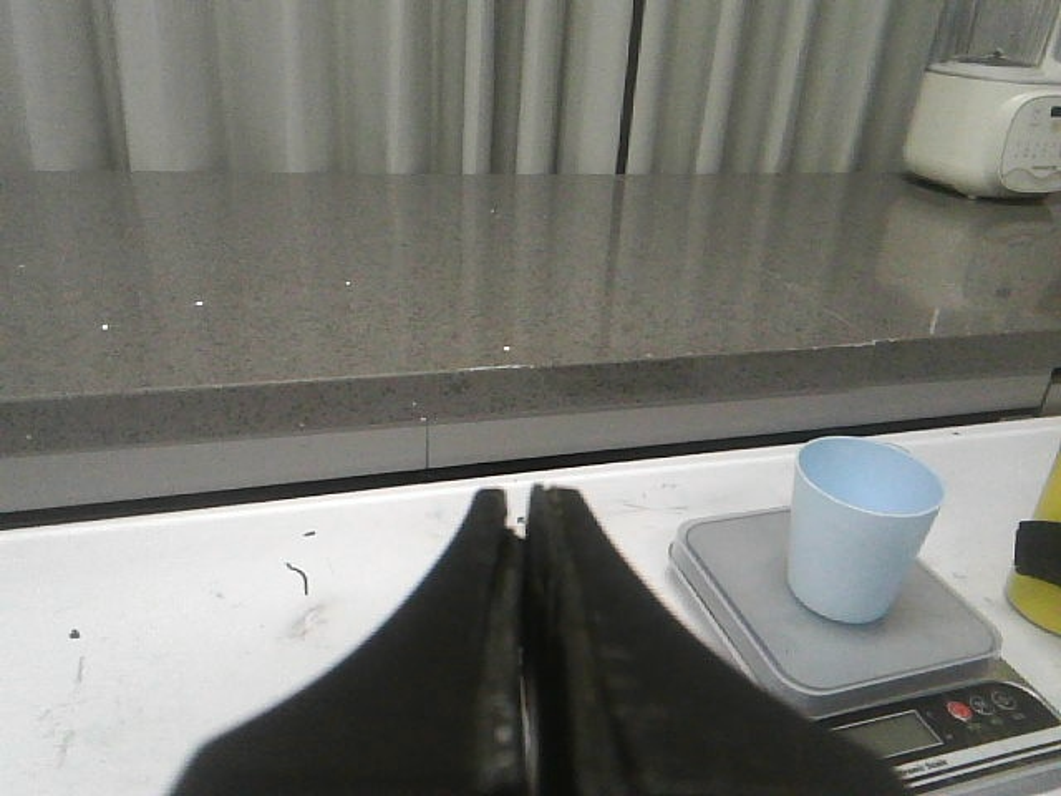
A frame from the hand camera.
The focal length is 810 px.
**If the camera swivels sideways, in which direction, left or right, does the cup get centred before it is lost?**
right

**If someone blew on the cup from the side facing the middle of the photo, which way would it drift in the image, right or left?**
right

